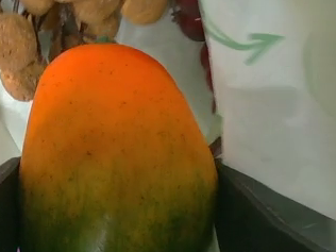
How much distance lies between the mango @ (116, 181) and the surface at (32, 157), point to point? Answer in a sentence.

That's roughly 2.9 centimetres.

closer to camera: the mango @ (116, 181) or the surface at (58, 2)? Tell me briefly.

Going with the mango @ (116, 181).

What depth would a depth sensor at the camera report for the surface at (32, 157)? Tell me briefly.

Roughly 12.3 centimetres.

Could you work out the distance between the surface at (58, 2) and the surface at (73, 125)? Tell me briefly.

Around 7.5 centimetres.

